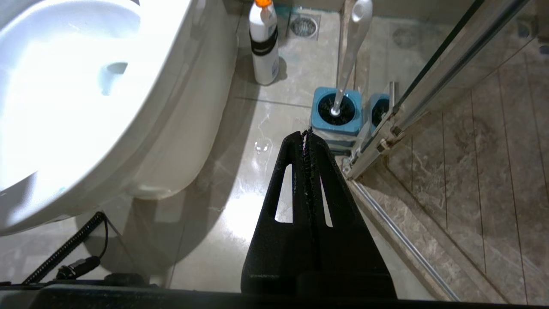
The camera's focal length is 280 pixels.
lens-to-point at <75, 86> distance	0.523 meters.
the holder at <336, 128> distance from viewpoint	0.565 meters.
the point at <69, 95>-the point at <409, 295> closer to camera	The point at <69, 95>.
est. distance the point at <125, 12> to the holder at <336, 128>	0.443 meters.
